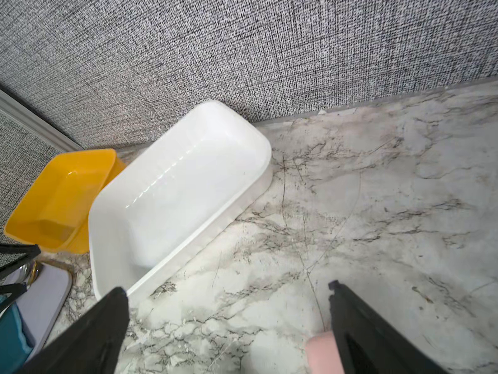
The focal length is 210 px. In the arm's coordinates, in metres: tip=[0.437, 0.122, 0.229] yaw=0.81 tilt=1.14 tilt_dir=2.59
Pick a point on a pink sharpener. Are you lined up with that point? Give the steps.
Pink sharpener: at (321, 353)
Where the gripper would land if it went straight down: (299, 329)
Error right in the image ~ 0.026 m
Error up in the image ~ -0.019 m
Image right, in the arm's axes = (cos(yaw), sin(yaw)) = (cos(0.81), sin(0.81)) = (0.689, 0.724)
Image up, in the arm's axes = (-sin(yaw), cos(yaw)) = (-0.724, 0.689)
Move = error right * image right + error up * image up = 0.026 * (0.689, 0.724) + (-0.019) * (-0.724, 0.689) = (0.032, 0.006) m
New position = tip + move = (0.437, 0.122) + (0.032, 0.006) = (0.469, 0.128) m
Distance to move = sqrt(0.032**2 + 0.006**2) = 0.033 m
Lined up (within 0.02 m)? 0.033 >= 0.02, so no
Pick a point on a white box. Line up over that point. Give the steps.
White box: at (179, 194)
Where the gripper would land if it went straight down: (299, 329)
Error right in the image ~ -0.214 m
Error up in the image ~ 0.237 m
Image right, in the arm's axes = (cos(yaw), sin(yaw)) = (cos(0.81), sin(0.81)) = (0.689, 0.724)
Image up, in the arm's axes = (-sin(yaw), cos(yaw)) = (-0.724, 0.689)
Move = error right * image right + error up * image up = -0.214 * (0.689, 0.724) + 0.237 * (-0.724, 0.689) = (-0.319, 0.008) m
New position = tip + move = (0.437, 0.122) + (-0.319, 0.008) = (0.118, 0.130) m
Distance to move = sqrt((-0.319)**2 + 0.008**2) = 0.319 m
Lined up already (within 0.02 m)? 0.319 >= 0.02, so no
